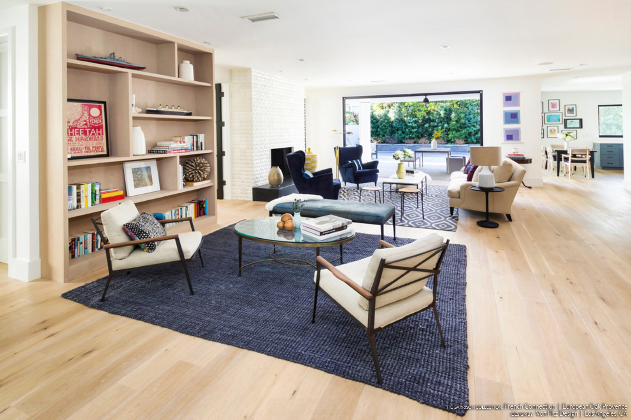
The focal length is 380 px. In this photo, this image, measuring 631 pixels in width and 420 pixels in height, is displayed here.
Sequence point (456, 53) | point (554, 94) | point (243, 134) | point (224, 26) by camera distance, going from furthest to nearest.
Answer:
point (554, 94), point (243, 134), point (456, 53), point (224, 26)

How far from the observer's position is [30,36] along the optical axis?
132 inches

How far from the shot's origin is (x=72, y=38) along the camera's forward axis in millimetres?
3848

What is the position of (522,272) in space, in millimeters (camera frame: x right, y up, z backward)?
(1928, -585, -3559)

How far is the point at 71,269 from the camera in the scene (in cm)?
355

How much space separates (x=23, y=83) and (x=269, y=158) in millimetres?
4852

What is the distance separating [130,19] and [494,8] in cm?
382

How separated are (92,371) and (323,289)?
1397mm

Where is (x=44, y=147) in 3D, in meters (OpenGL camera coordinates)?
(-2.47, 0.57, -3.48)

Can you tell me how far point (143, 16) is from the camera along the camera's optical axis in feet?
13.2

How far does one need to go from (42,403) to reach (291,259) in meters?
2.40

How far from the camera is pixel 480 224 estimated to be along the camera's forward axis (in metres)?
5.39

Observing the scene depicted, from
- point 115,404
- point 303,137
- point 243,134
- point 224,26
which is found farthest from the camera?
point 303,137

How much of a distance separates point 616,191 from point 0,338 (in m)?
9.95

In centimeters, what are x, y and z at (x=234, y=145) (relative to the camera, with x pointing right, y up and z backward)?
(-160, 126, -750)

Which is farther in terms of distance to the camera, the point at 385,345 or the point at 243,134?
the point at 243,134

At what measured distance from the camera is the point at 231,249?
4.41 meters

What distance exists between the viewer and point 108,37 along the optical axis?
4.26 metres

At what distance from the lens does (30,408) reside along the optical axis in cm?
186

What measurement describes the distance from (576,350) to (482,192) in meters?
3.74

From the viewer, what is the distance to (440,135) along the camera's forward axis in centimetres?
1577

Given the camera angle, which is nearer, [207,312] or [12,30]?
[207,312]
